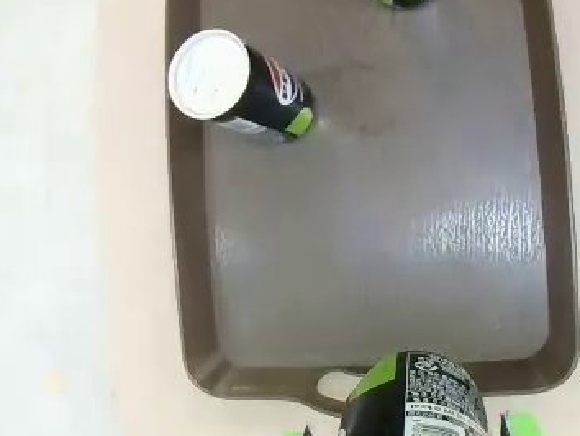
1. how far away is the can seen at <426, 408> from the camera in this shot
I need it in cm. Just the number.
14.7
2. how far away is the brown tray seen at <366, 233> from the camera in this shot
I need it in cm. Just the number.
41.9
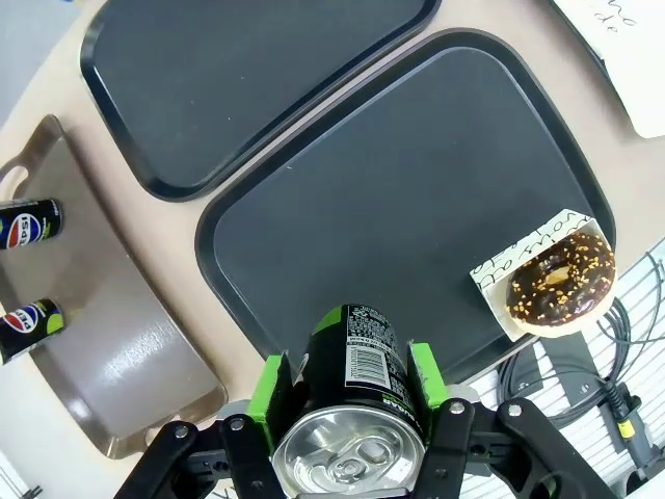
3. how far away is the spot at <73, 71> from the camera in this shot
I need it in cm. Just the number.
32.8
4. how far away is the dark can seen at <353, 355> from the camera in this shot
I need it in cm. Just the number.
13.6
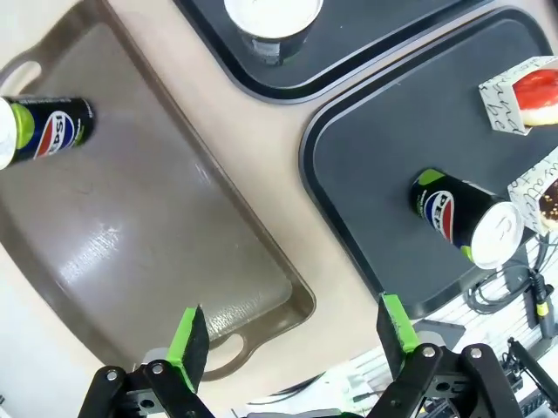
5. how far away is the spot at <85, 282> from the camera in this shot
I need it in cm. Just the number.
32.1
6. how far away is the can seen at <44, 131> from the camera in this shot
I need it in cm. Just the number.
18.1
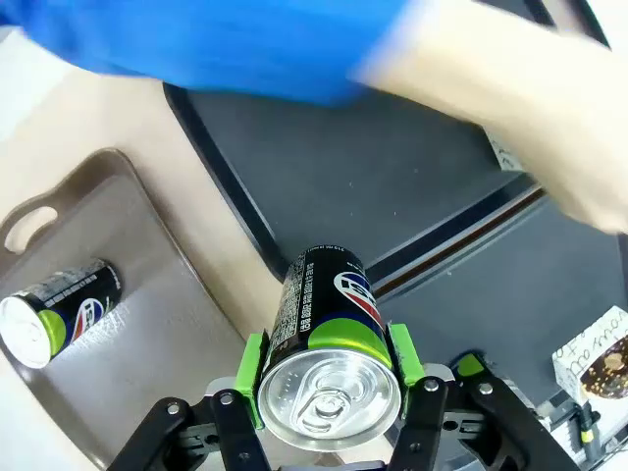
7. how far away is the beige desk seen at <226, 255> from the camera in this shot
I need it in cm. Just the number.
28.5
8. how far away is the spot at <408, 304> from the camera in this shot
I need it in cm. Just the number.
29.6
